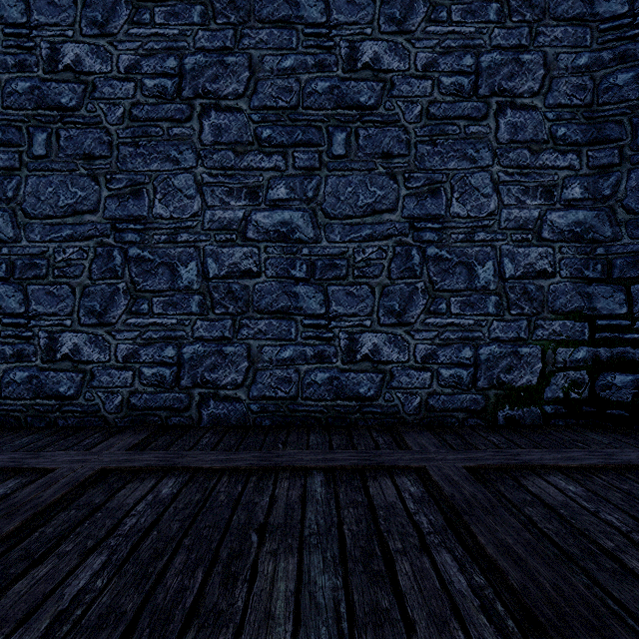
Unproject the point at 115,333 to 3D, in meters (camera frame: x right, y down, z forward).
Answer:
(-2.41, 0.17, 3.76)

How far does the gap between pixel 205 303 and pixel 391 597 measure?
127 inches

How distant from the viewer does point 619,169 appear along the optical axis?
3746 mm

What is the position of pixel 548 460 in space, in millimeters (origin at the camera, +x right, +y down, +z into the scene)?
(1986, 1225, 2770)

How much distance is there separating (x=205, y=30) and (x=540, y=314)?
5214 millimetres

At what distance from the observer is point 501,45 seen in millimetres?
3814

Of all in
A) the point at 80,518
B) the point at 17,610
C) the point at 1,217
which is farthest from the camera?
the point at 1,217

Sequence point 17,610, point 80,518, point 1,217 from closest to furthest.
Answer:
1. point 17,610
2. point 80,518
3. point 1,217

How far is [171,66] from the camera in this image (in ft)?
12.4

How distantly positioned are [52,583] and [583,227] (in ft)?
18.1

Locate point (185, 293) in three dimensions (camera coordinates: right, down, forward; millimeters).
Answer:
(-1586, -312, 3773)

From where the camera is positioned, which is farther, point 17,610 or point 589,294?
point 589,294

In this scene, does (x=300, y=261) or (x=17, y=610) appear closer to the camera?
(x=17, y=610)

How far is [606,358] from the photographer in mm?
3785

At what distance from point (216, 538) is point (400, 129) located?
432 cm

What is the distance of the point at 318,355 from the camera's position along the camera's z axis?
12.4 feet

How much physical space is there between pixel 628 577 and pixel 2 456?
178 inches

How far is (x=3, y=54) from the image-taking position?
12.3 ft

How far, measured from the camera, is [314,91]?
3.79m

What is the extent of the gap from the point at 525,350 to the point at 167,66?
17.8 ft

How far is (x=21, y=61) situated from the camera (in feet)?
12.3

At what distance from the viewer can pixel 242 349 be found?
378 cm

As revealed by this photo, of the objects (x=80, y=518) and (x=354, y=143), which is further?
(x=354, y=143)
